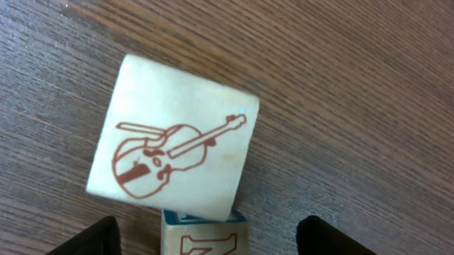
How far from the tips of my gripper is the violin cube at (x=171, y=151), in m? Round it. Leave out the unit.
0.05
